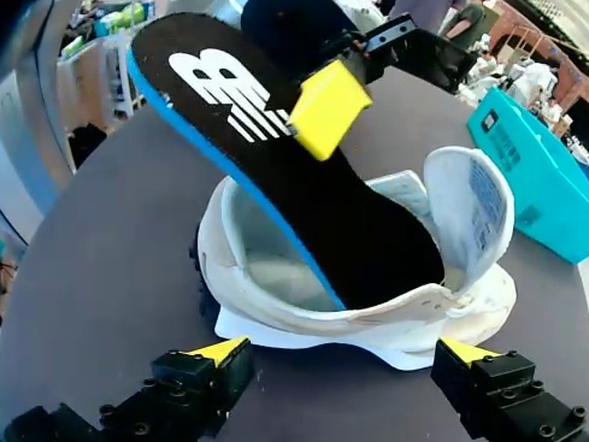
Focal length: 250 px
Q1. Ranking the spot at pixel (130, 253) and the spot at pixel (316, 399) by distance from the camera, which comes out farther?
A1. The spot at pixel (130, 253).

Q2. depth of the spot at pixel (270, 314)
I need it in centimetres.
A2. Roughly 12.1 cm.

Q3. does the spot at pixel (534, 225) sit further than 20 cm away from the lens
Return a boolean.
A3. True

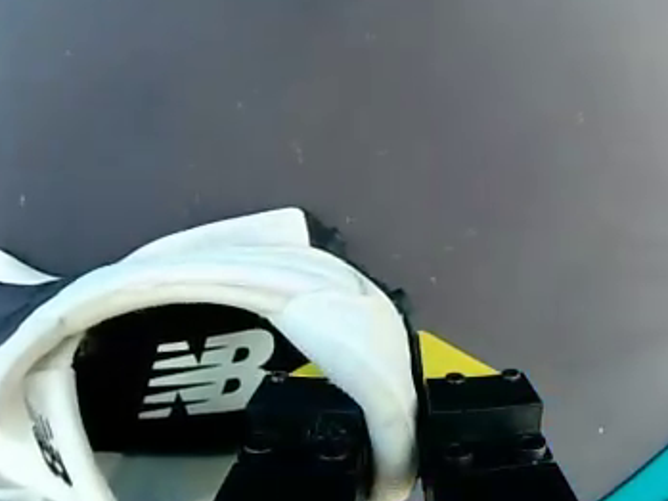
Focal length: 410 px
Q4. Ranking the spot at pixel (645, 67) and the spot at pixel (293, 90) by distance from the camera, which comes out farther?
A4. The spot at pixel (645, 67).

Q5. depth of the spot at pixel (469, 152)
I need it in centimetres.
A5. Roughly 19.3 cm.

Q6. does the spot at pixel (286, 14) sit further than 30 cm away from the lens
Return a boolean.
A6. False

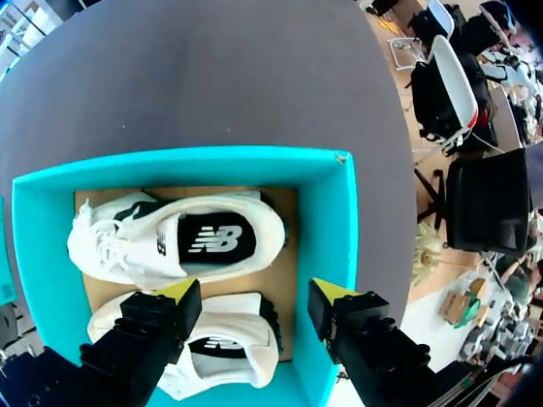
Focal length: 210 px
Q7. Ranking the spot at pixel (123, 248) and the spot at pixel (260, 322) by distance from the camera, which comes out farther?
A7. The spot at pixel (260, 322).

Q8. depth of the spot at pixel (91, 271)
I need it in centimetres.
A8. Roughly 16.2 cm.

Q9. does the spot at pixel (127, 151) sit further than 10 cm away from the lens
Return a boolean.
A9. True

